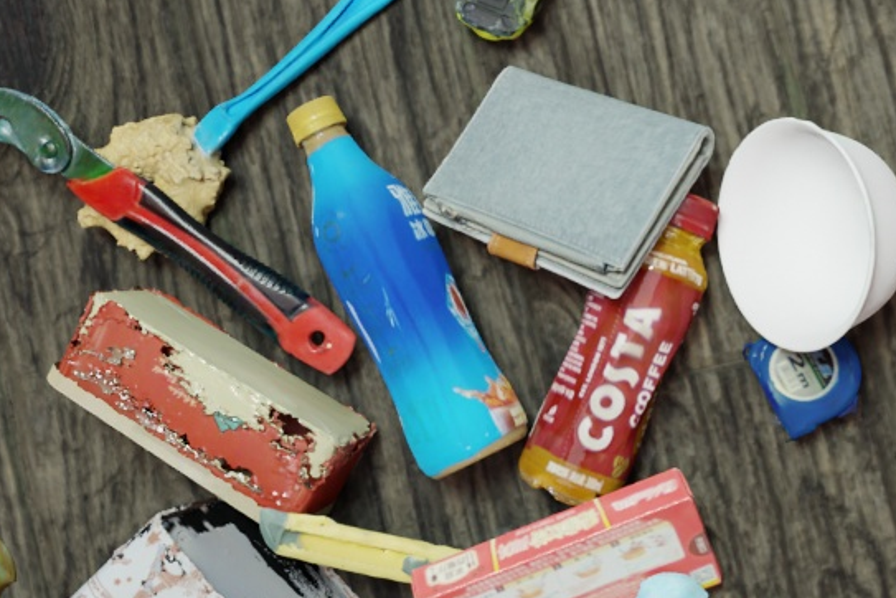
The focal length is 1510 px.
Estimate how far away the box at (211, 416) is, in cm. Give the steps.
Opposite edges: (78, 325), (342, 487)
Physical size ≈ 17.3 cm
Size in pixels = √((342 − 78)² + (487 − 325)²) = 310 px
Distance from the camera = focal length × physical size / size in pixels = 1510 × 17.3 / 310 = 84.3 cm
